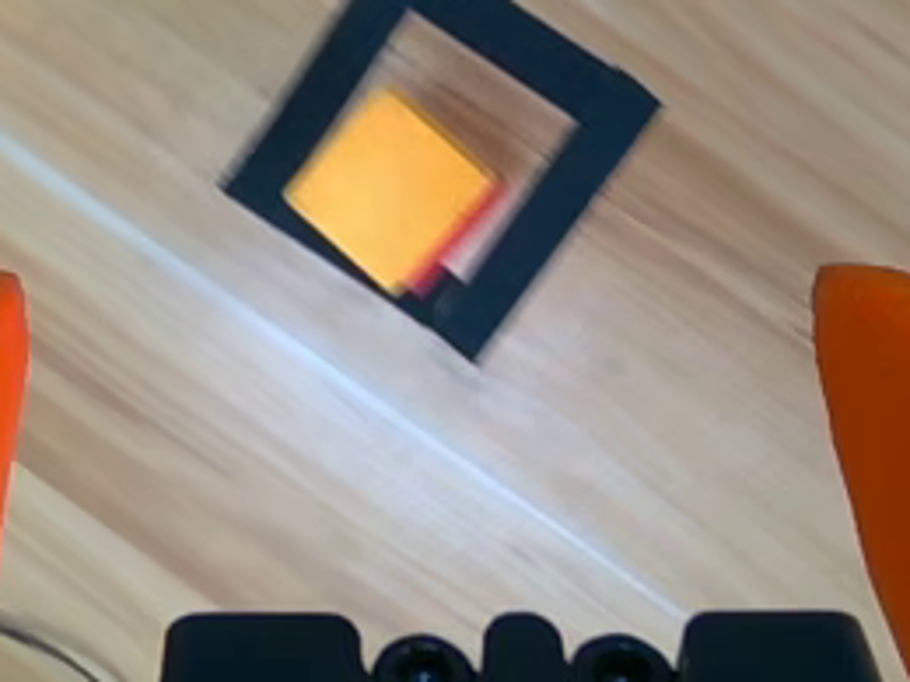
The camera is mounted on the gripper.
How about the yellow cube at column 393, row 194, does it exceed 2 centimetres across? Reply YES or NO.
YES
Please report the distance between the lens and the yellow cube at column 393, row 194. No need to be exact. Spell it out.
thirty-six centimetres
